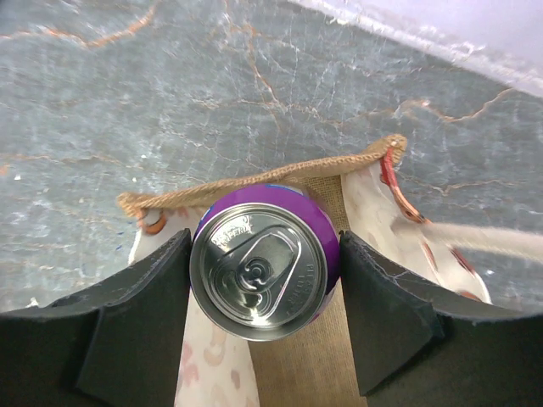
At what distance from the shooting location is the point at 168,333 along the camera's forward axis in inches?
4.12

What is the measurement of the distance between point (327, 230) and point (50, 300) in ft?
1.053

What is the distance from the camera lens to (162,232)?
0.575 ft

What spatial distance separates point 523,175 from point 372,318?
0.279 metres

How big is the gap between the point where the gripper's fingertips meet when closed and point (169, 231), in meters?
0.063

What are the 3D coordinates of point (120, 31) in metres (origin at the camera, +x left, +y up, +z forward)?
(0.149, 0.171, 0.324)

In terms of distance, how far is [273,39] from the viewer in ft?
1.021

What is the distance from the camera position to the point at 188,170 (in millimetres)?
316

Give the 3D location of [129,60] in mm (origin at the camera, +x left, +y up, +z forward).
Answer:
(140, 142, 323)

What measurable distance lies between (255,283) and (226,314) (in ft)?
0.057

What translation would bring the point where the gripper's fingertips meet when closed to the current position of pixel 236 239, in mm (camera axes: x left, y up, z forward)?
(12, 3, -22)

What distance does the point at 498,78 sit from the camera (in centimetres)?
29.2

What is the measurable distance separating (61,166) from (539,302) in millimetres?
462

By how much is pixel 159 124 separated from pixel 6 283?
223 mm

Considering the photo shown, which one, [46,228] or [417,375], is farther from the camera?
[46,228]

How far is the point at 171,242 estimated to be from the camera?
0.412 ft

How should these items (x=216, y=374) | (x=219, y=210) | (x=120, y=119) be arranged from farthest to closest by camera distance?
(x=120, y=119) → (x=216, y=374) → (x=219, y=210)

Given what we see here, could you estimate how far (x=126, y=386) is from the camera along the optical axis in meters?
0.078

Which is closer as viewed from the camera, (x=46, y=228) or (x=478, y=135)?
(x=478, y=135)

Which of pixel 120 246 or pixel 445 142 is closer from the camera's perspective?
pixel 445 142

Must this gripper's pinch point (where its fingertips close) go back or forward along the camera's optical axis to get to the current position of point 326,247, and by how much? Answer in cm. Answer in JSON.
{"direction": "back", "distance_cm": 2.2}

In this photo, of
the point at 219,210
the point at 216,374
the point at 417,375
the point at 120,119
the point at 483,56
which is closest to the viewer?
the point at 417,375

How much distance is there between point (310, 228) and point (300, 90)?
217 mm

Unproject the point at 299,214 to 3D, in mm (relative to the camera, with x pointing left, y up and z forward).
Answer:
(-11, -4, 127)

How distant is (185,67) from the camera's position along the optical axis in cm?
31.8

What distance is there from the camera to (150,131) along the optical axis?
32.0 centimetres

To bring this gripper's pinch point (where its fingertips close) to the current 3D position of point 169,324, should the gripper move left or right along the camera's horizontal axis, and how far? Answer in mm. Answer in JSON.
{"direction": "left", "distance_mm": 31}
